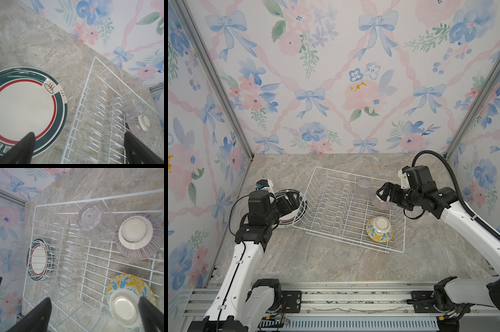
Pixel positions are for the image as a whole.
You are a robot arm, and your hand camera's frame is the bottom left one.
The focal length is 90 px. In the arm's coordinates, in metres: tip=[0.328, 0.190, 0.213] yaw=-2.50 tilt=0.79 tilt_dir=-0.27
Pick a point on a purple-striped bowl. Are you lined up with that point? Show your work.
Purple-striped bowl: at (138, 236)
Spot straight below the gripper: (126, 279)
Gap right in the picture ~ 0.036 m
Gap up in the picture ~ 0.085 m
Picture right, in the arm's axes = (cos(yaw), sin(yaw)) = (cos(-2.50), sin(-2.50)) = (-0.801, -0.598)
Picture up, in the arm's axes = (-sin(yaw), cos(yaw)) = (0.598, -0.801)
Move = gap right * picture right + gap up * picture up = 0.036 * (-0.801, -0.598) + 0.085 * (0.598, -0.801) = (0.022, -0.090) m
Target = tip + move = (0.328, 0.190) + (0.022, -0.090) = (0.350, 0.100) m
Length of the move = sqrt(0.022**2 + (-0.090)**2) = 0.093 m
Lined up (within 0.02 m)? 0.093 >= 0.02, so no
